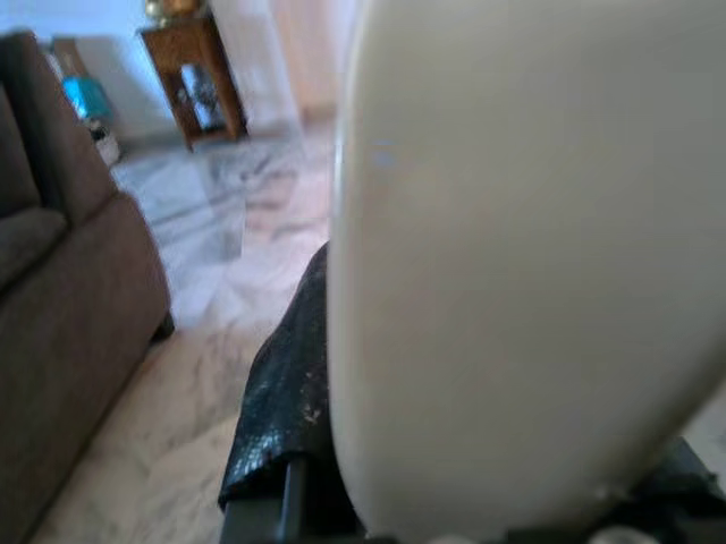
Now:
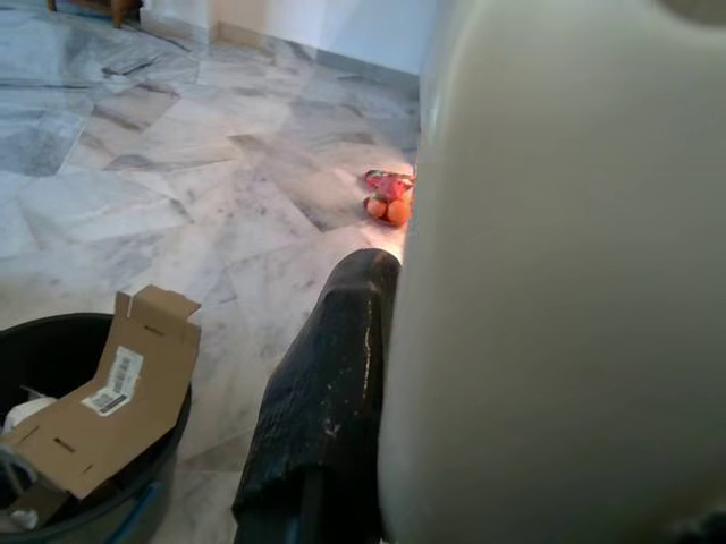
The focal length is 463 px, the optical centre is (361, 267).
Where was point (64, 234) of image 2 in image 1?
[263, 291]
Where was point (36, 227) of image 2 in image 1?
[244, 293]
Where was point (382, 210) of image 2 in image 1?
hidden
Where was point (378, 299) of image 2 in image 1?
moved
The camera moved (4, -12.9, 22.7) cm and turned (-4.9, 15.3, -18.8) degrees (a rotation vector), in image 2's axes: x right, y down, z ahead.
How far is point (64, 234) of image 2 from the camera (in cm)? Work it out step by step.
Same point in image 1: (263, 291)
Lens distortion: small
With the camera's turn undone = (263, 291) rotated by (4.9, -15.3, 18.8) degrees = (128, 194)
Parallax in x = 128 - 64 = 64 px
Pixels from centre = 128 - 361 = -233 px
Depth = (focal length · move right - pixels from centre · move ahead) / parallax = (463 · 4 - (-233) · 22.7) / 64 = (1852 - (-5289.1)) / 64 = 7141.1 / 64 = 111.6 cm
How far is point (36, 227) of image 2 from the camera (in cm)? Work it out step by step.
Same point in image 1: (244, 293)
Lens distortion: small
With the camera's turn undone = (244, 293) rotated by (4.9, -15.3, 18.8) degrees = (105, 189)
Parallax in x = 105 - 36 = 69 px
Pixels from centre = 105 - 361 = -256 px
Depth = (focal length · move right - pixels from centre · move ahead) / parallax = (463 · 4 - (-256) · 22.7) / 69 = (1852 - (-5811.2)) / 69 = 7663.2 / 69 = 111.1 cm
